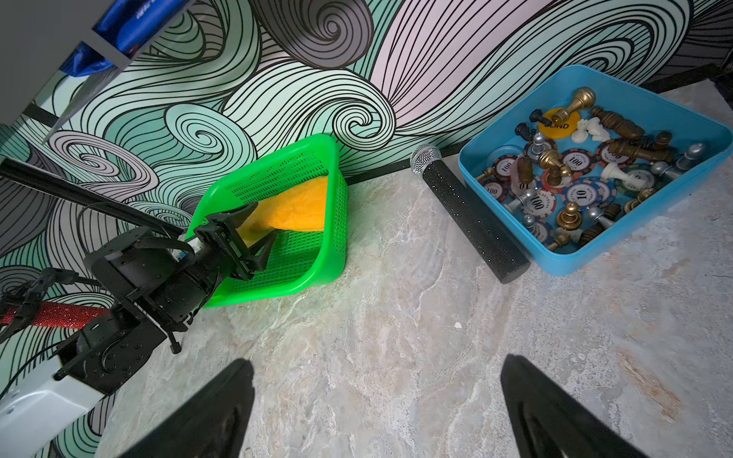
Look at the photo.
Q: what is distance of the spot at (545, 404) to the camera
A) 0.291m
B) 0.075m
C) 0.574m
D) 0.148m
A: B
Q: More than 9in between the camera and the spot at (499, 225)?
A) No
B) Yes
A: B
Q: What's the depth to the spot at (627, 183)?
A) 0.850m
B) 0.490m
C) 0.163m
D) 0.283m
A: D
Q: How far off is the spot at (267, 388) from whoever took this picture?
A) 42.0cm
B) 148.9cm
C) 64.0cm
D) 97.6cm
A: A
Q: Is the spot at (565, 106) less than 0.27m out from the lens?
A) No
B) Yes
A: A
